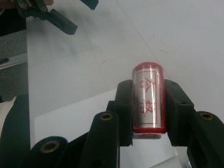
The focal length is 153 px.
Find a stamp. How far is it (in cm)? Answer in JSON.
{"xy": [148, 100], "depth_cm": 8.8}
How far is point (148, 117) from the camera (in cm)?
8.5
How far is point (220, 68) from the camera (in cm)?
23.6
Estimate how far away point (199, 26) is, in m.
0.296
